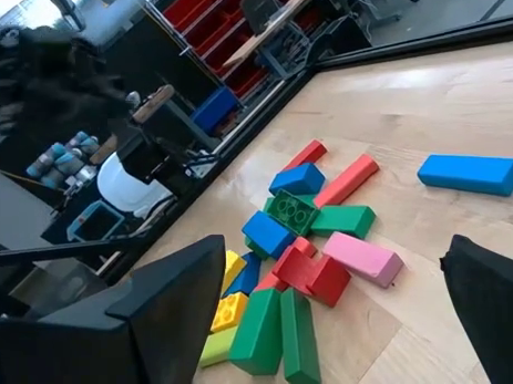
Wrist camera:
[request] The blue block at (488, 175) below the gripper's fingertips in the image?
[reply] No.
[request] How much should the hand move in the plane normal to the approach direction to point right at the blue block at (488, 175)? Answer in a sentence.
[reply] The alignment correction needed for the blue block at (488, 175) in gripper coordinates is 11.8 centimeters to the right and 2.5 centimeters down.
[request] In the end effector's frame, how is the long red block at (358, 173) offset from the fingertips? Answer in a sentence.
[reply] Using the gripper's own axes, the move from the fingertips to the long red block at (358, 173) is 4.4 centimeters to the right, 6.0 centimeters down and 25.3 centimeters forward.
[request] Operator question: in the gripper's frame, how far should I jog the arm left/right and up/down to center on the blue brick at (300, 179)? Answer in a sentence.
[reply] In the gripper's frame, pointing the fingers straight at the blue brick at (300, 179) calls for a shift of 1.5 centimeters to the left and 7.9 centimeters down.
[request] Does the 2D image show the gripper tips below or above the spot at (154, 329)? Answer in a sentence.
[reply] The gripper tips appear above the spot at (154, 329) in the 2D image.
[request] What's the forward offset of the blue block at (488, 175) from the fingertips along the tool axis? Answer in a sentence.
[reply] In the pointing direction, the distance still to close between the jaws and the blue block at (488, 175) is 14.3 centimeters.
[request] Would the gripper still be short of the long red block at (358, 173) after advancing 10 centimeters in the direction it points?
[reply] yes
